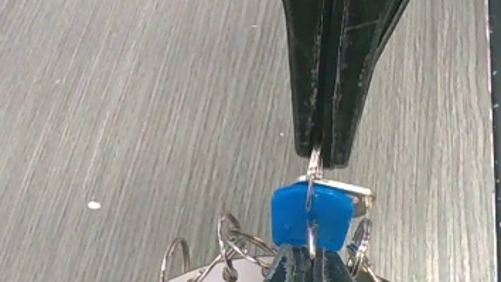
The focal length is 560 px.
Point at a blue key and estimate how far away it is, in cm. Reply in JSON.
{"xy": [330, 214], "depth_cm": 14.4}
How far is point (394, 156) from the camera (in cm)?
27.7
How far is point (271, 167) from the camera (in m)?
0.273
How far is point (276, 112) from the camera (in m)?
0.288
